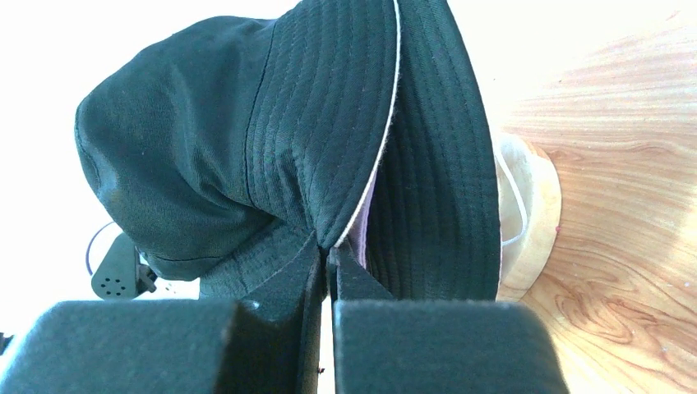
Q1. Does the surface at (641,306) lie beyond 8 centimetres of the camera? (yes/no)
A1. yes

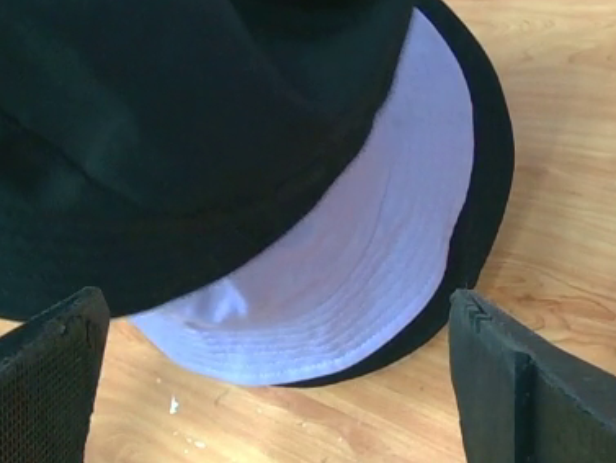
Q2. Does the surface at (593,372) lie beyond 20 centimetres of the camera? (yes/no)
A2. no

